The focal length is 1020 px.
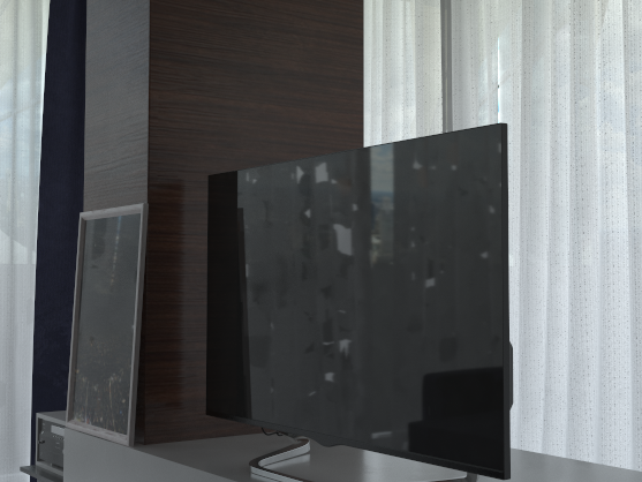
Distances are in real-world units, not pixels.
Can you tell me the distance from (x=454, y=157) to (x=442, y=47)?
2185mm

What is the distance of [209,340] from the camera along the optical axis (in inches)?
118

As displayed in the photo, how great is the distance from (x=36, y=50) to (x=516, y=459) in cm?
293

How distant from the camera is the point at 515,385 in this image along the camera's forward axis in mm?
3860

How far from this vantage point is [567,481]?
240cm

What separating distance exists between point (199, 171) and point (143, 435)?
31.5 inches

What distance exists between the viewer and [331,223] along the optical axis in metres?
2.49

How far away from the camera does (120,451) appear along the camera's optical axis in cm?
299

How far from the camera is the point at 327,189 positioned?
251 centimetres

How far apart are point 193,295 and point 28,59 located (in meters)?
1.98

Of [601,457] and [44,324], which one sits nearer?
[601,457]

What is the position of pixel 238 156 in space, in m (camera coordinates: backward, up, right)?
(-3.19, 0.27, -0.26)

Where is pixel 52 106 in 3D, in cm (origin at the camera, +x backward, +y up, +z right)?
(-458, 60, -119)

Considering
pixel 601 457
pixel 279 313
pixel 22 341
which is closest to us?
pixel 279 313

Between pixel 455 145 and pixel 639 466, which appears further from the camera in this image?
pixel 639 466

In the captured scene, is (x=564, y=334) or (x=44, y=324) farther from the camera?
(x=44, y=324)

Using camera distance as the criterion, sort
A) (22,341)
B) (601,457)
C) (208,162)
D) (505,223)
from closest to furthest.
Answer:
(505,223)
(208,162)
(601,457)
(22,341)

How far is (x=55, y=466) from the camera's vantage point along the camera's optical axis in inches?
143

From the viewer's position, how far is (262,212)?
2.76 metres

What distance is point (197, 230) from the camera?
3.10 meters

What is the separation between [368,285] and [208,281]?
2.57ft

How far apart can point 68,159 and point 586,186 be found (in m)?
2.34

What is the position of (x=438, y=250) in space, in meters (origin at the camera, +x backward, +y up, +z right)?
(-2.16, -0.02, 0.25)
